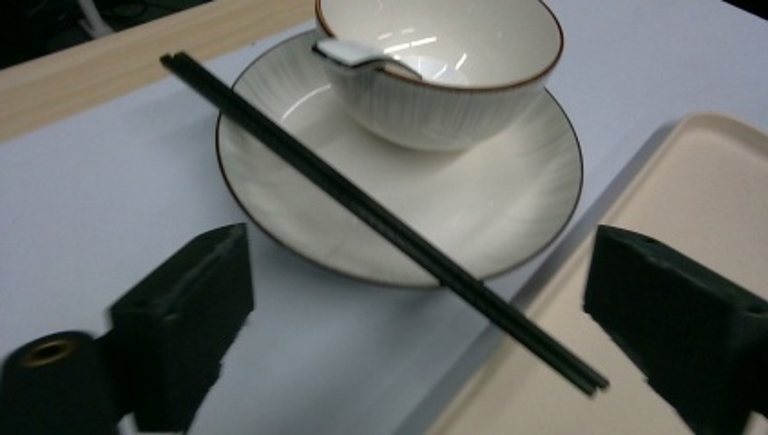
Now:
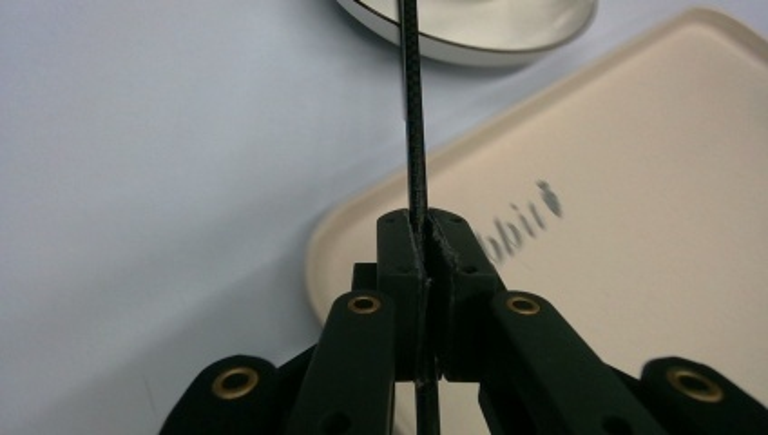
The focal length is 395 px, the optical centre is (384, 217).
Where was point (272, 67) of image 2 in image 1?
hidden
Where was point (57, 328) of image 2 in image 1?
out of view
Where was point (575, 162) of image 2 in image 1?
hidden
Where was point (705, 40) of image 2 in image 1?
[710, 149]
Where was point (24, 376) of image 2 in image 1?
out of view
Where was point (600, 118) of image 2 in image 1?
hidden
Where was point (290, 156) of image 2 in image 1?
out of view
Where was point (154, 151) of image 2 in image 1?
out of view
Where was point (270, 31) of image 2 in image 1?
hidden
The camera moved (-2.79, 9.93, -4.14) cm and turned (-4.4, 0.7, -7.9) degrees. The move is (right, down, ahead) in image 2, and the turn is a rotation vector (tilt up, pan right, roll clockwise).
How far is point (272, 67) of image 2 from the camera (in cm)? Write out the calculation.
In image 1: hidden, so can't triangulate
Depth by eye ~ 20.8 cm
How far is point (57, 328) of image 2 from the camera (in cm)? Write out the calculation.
In image 1: out of view, so can't triangulate
Depth by eye ~ 13.6 cm
